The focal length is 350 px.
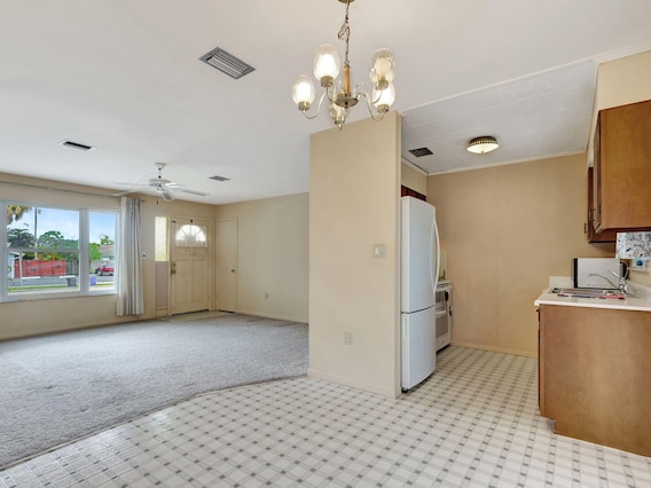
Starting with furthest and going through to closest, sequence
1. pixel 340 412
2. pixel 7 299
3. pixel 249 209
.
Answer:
pixel 249 209
pixel 7 299
pixel 340 412

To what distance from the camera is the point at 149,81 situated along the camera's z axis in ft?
8.29

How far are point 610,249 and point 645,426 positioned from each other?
99.8 inches

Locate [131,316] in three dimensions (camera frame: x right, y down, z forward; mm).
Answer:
(-3755, 1404, 6563)

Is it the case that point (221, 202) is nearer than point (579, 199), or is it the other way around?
point (579, 199)

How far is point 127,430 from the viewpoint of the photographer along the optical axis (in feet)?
7.81

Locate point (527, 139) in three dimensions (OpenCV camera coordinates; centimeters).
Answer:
(214, -112, 382)

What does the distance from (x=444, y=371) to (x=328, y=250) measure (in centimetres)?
182

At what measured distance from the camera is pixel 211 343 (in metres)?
4.92

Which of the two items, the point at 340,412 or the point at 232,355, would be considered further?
the point at 232,355

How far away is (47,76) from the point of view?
2.40 meters

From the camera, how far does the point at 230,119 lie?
10.7 feet

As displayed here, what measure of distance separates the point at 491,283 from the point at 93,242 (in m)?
6.52

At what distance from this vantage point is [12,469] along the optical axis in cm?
192

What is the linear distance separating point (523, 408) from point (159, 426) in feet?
9.18

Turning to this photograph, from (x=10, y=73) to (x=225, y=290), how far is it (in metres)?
6.16

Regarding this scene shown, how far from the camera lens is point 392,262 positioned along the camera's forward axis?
3.07 meters

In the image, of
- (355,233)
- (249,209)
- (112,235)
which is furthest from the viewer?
(249,209)

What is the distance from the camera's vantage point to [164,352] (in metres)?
4.38

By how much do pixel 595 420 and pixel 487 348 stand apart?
2372 millimetres

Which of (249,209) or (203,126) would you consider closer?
(203,126)

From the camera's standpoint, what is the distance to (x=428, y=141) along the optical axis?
3.89m

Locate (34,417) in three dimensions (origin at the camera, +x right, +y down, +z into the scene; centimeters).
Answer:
(-219, 131, 252)
